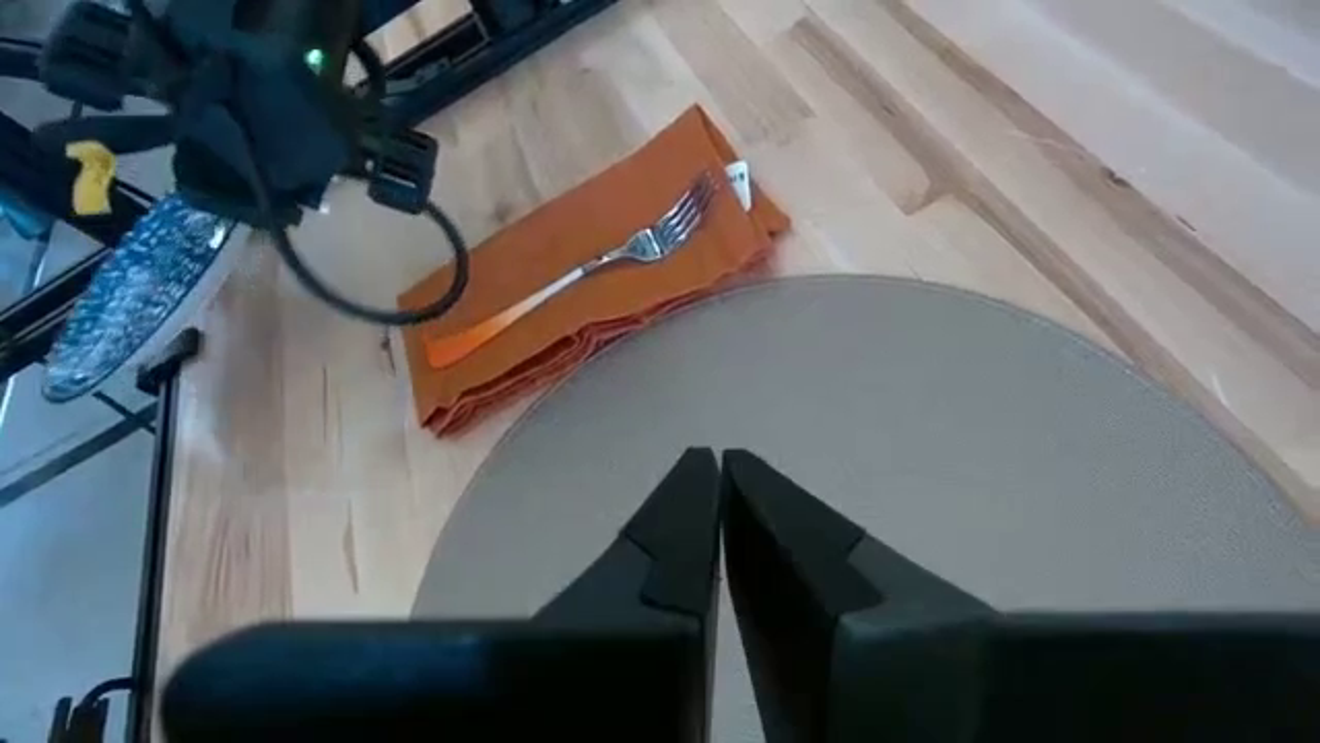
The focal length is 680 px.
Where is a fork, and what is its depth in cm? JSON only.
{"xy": [667, 236], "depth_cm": 38.1}
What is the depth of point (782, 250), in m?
0.365
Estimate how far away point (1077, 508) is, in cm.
25.7
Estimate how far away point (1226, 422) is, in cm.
25.3
